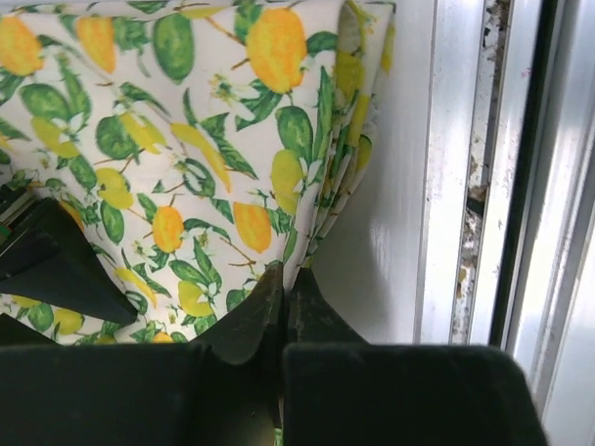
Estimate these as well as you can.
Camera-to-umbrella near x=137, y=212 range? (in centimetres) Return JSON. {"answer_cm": null}
